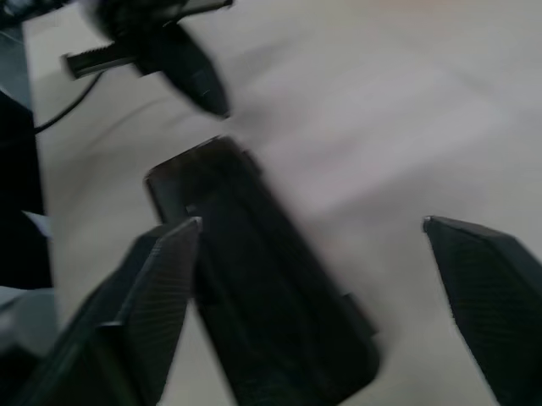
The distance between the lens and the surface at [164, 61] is 226 millimeters.
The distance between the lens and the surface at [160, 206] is 256 millimeters.
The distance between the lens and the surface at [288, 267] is 208 millimeters.
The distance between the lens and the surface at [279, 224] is 229 millimeters.
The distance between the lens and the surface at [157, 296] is 67 millimeters.
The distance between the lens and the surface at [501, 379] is 68 millimeters.
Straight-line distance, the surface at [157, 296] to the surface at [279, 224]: 164 millimeters.
